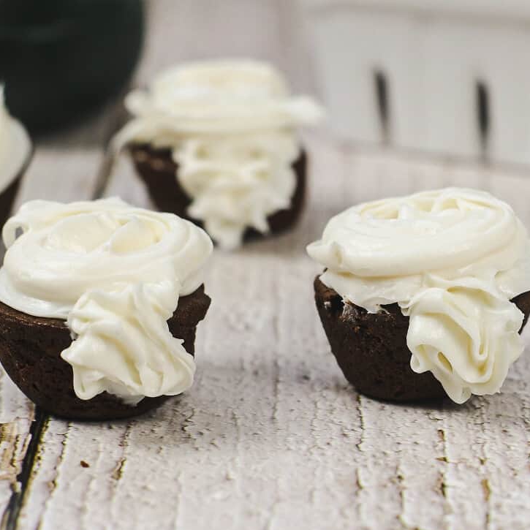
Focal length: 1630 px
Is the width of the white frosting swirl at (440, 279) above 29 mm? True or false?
true
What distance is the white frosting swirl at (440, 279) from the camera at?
Somewhere near 31.8 cm.
